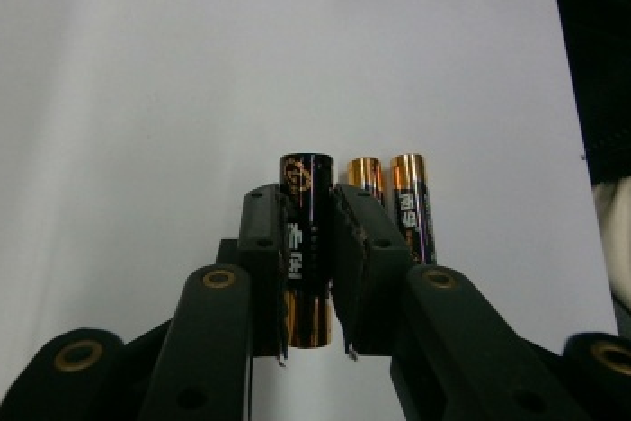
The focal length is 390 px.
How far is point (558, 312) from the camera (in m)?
0.156
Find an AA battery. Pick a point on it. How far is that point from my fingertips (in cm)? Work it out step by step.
Where the fingertips would meet: at (302, 231), depth: about 11.4 cm
AA battery: at (304, 166), depth: about 9.7 cm
Ahead = object depth - fingertip depth = 9.7 - 11.4 = -1.7 cm
Right of the fingertips: about -0.1 cm
Down from the fingertips: about -1.7 cm
Straight-line distance = sqrt(ahead^2 + right^2 + down^2) = sqrt((-1.7)^2 + (-0.1)^2 + (-1.7)^2) = 2.4 cm
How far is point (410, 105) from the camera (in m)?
0.182
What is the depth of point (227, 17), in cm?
19.7
